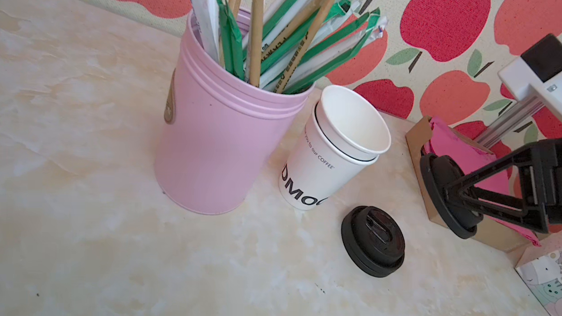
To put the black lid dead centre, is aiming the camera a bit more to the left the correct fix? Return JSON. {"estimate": "no"}
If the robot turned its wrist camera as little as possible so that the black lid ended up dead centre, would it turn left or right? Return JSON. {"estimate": "right"}
